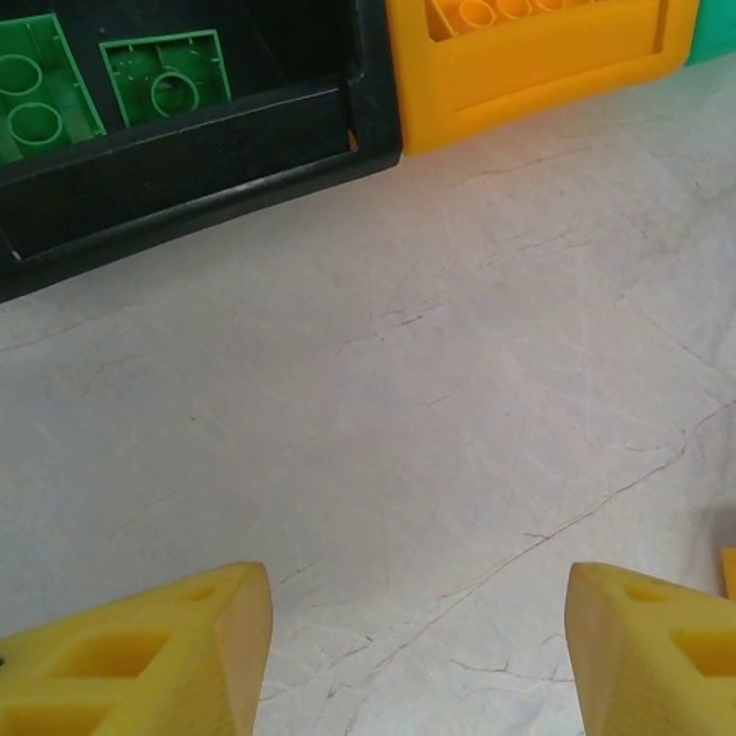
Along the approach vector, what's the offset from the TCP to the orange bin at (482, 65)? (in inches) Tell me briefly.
The orange bin is 5.2 inches ahead.
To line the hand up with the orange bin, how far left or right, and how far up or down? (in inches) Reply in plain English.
Needs 0.8 inches right and 3.0 inches up to point at the orange bin.
